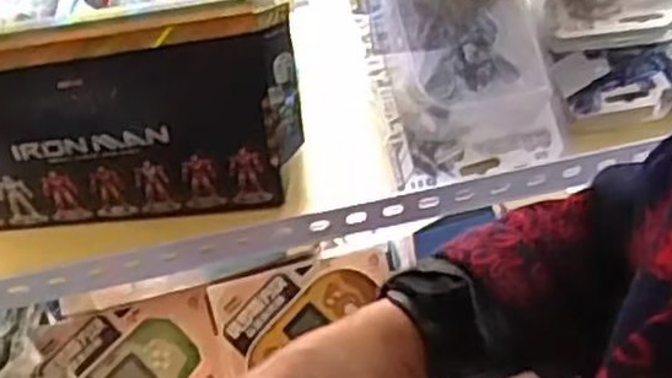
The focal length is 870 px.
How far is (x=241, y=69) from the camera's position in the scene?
53.7 cm

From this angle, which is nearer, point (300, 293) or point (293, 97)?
point (293, 97)

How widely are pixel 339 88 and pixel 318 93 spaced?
0.022 m

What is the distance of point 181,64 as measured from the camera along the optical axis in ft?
1.733

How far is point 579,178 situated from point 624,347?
375mm

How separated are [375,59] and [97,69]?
0.199 metres

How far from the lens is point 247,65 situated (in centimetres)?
53.6

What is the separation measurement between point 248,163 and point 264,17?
0.103 m

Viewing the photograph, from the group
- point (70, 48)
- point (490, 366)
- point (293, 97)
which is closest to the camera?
point (490, 366)

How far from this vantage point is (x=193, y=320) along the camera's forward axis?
80.6 cm

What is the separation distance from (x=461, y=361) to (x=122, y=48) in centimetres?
27.3

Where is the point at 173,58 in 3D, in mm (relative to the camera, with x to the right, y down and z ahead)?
(-99, -80, 524)

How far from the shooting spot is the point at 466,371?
15.26 inches

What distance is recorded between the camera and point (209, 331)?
0.799 m

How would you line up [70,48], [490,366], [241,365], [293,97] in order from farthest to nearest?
[241,365] > [293,97] > [70,48] > [490,366]

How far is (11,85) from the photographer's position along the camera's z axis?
522 millimetres

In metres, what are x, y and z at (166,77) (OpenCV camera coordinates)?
(-0.105, -0.069, 0.533)

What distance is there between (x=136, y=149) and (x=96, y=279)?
0.091 m

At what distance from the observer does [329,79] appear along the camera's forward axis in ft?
2.812

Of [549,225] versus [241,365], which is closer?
[549,225]

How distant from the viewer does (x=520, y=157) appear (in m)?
0.611

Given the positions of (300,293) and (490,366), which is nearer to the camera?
(490,366)

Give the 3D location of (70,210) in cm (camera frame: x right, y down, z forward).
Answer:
(-18.3, 1.5, 59.0)
